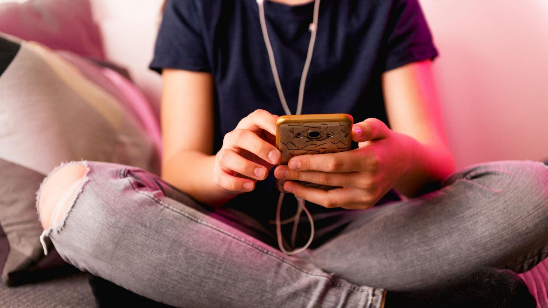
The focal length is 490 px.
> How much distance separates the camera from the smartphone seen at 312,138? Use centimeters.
48.7
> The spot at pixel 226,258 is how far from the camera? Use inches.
21.7
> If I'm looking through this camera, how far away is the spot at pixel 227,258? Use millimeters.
552
